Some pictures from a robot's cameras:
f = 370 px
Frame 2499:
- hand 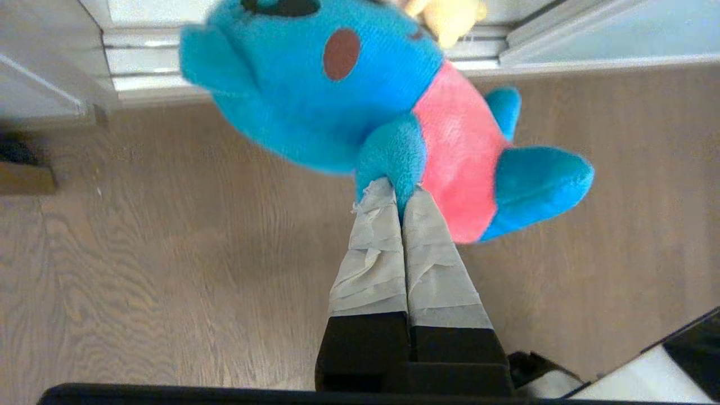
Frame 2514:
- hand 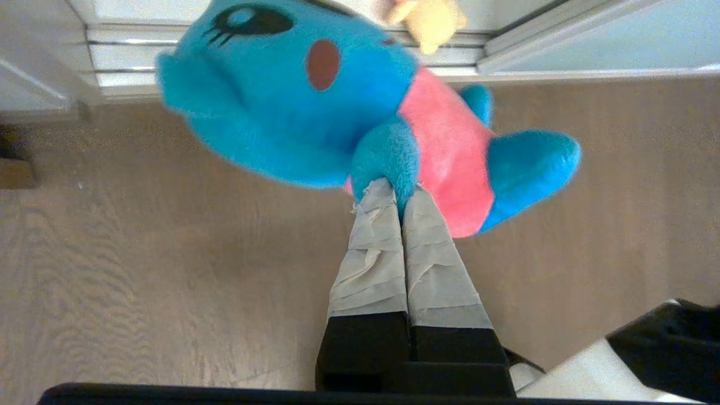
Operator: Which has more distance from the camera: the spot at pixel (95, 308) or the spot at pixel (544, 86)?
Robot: It would be the spot at pixel (544, 86).
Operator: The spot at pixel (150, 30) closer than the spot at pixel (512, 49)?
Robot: yes
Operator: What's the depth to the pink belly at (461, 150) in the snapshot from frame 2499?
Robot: Looks like 15.1 cm.
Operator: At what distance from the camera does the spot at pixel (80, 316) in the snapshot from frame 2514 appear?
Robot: Looks like 61.3 cm.
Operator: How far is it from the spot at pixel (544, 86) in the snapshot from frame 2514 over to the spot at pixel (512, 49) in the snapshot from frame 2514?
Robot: Around 36.1 cm.
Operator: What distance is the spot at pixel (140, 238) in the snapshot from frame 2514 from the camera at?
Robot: Around 64.4 cm.
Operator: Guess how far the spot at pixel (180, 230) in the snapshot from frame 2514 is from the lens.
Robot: 67.0 cm from the camera.
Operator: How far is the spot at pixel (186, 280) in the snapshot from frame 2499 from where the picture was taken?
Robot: I'd estimate 65.7 cm.
